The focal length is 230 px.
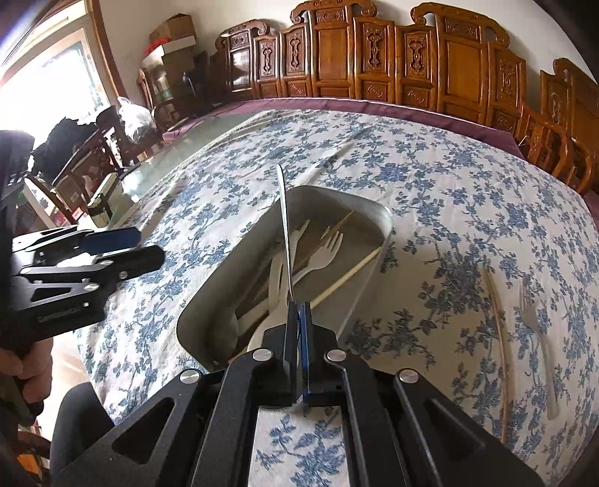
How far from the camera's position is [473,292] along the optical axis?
0.192 metres

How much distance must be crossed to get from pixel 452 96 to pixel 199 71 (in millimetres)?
1708

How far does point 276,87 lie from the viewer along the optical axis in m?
1.204

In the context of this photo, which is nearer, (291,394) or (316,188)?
(291,394)

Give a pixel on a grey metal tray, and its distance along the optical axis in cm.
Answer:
[374,214], 22.4 cm

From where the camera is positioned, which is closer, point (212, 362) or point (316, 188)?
point (212, 362)

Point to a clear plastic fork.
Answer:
[539, 337]

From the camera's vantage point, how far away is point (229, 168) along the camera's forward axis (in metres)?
0.430

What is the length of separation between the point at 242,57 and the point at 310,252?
1.701 m

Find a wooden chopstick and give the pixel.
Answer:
(501, 338)

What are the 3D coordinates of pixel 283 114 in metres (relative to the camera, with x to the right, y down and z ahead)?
(-0.043, -0.411, 0.599)

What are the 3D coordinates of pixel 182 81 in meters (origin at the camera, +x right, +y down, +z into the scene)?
(-0.881, -1.304, 1.220)

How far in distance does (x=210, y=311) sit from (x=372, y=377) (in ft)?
0.561

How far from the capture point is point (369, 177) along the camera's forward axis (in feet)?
1.107

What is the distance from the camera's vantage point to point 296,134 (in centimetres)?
48.4

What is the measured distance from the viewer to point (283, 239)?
0.266 m

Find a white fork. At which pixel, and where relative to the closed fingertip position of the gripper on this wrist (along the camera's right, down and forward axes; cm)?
(326, 251), offset (2.9, -3.8, 11.5)

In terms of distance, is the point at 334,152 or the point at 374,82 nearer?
the point at 334,152

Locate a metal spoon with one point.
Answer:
(285, 225)

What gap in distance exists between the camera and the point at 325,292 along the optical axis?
222 mm

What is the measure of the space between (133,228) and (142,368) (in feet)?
0.524

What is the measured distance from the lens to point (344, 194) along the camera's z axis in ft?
0.776
